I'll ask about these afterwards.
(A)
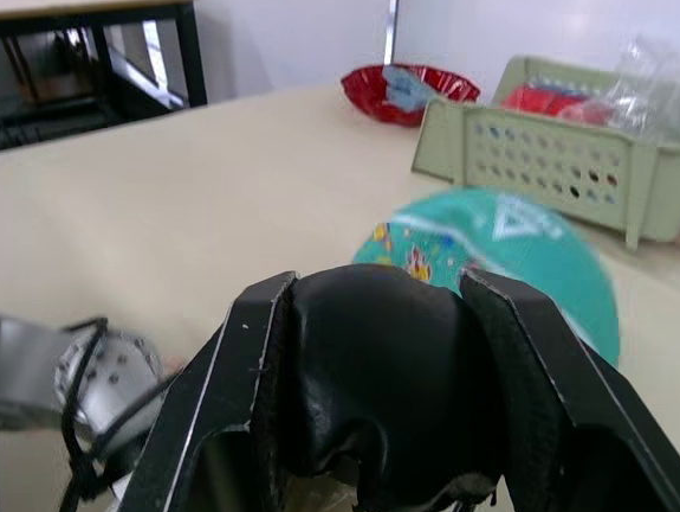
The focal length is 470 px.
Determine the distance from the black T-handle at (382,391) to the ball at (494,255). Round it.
20 cm.
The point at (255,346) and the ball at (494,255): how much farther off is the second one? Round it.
19 cm.
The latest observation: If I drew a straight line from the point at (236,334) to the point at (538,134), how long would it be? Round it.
51 cm.
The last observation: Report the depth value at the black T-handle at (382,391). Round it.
7 cm.
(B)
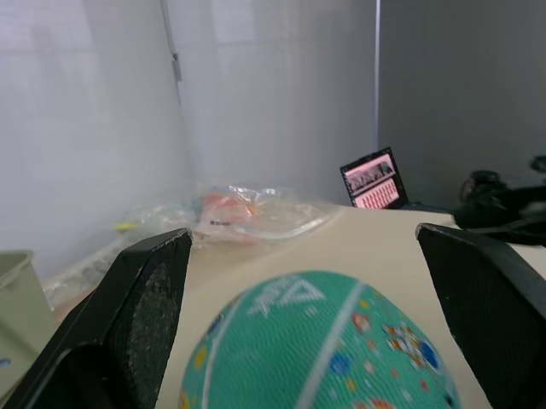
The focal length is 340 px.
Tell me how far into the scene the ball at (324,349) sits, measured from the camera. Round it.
16 cm.
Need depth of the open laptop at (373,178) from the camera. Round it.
113 cm.
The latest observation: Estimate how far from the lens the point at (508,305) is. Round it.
6 cm.
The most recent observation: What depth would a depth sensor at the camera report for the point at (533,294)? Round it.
6 cm.
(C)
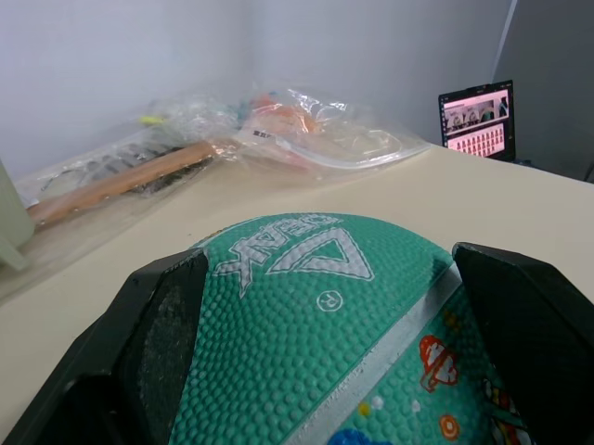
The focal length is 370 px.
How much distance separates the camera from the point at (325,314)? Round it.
8 cm.
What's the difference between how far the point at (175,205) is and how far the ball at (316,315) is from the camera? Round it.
33 cm.
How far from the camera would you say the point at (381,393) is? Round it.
7 cm.
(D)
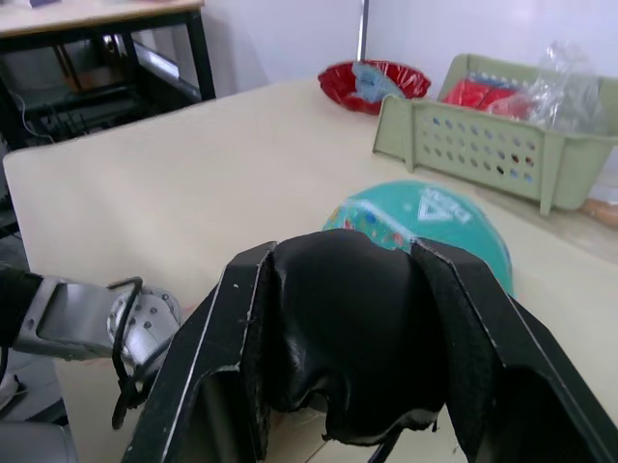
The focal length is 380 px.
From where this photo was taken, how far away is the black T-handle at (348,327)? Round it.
7 cm.
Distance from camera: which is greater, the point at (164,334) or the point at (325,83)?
The point at (325,83).
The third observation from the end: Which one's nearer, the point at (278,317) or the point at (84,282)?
The point at (278,317).
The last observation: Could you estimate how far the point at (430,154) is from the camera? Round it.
57 cm.
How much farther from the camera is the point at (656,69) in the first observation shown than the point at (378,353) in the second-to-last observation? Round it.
42 cm.
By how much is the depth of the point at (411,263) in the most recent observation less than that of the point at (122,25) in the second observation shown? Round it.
68 cm.
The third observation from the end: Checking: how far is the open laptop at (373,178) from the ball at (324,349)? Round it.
104 cm.
